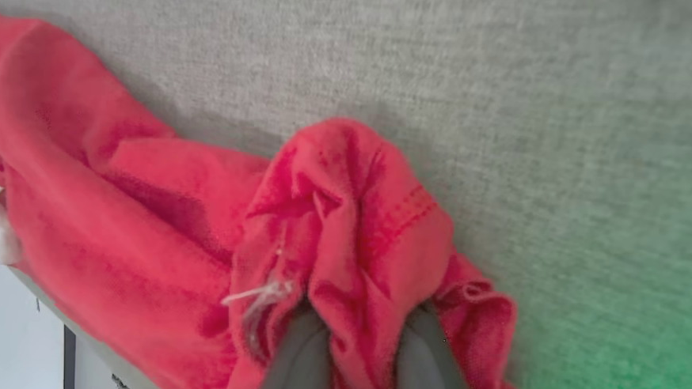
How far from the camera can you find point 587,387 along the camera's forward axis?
2.96 inches

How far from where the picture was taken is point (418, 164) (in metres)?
0.090

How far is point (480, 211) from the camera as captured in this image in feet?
0.273

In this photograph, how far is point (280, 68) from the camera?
0.110 m

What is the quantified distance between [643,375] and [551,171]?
0.139 ft

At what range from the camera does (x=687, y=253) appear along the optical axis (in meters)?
0.064

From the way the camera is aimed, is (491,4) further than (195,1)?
No

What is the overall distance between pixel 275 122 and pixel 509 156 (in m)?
0.064

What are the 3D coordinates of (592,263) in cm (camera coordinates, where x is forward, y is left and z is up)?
(7.3, -4.7, -1.3)

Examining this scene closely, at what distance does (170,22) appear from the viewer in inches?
5.32

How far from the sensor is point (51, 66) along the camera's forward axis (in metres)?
0.159

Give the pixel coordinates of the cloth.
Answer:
(126, 214)

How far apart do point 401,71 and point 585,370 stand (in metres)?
0.074

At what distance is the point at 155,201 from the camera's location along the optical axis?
123 millimetres

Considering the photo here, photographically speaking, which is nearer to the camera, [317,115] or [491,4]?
[491,4]

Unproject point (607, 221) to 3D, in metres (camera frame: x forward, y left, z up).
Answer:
(0.070, -0.048, -0.005)

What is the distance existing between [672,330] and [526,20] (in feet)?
0.208
